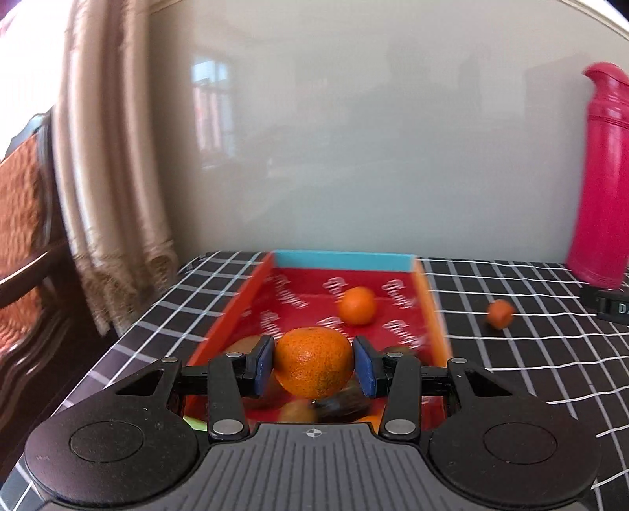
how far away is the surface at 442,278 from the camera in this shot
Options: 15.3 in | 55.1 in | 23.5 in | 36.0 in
15.3 in
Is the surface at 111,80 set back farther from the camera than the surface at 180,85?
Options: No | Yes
No
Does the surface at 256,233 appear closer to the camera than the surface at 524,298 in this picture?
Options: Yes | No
No
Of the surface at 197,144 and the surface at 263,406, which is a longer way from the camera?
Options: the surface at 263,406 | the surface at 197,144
the surface at 197,144
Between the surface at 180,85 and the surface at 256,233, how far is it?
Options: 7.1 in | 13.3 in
13.3 in
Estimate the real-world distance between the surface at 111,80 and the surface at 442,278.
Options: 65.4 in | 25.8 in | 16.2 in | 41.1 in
25.8 in
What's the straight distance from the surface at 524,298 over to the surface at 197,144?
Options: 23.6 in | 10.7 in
23.6 in
